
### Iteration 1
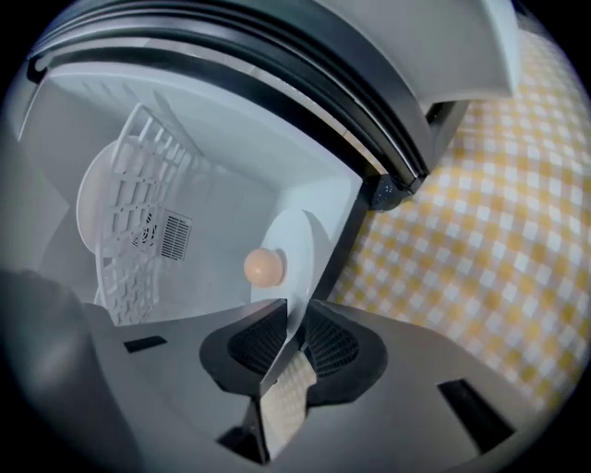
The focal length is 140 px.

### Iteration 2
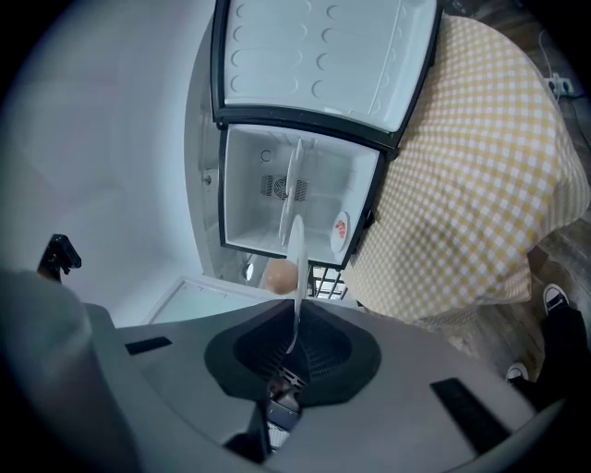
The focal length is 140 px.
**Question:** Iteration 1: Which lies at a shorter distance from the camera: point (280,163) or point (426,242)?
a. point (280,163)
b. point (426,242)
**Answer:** b. point (426,242)

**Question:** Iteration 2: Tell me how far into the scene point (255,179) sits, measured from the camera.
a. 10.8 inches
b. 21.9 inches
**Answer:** b. 21.9 inches

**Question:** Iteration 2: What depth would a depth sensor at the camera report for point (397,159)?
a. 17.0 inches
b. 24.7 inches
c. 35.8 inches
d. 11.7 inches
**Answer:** d. 11.7 inches

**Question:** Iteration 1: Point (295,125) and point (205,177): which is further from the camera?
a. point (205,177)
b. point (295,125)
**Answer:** a. point (205,177)

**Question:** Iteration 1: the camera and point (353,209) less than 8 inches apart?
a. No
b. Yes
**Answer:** b. Yes

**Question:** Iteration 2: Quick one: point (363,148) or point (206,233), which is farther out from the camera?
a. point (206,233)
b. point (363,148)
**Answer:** a. point (206,233)

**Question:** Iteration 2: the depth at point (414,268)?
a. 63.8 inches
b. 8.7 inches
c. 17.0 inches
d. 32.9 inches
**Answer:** b. 8.7 inches

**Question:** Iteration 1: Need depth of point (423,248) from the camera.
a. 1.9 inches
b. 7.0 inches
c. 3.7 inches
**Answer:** c. 3.7 inches

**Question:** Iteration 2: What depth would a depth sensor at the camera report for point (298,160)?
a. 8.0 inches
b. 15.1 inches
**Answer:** b. 15.1 inches

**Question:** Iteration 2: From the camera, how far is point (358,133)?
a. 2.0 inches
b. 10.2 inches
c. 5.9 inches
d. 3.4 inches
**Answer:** b. 10.2 inches

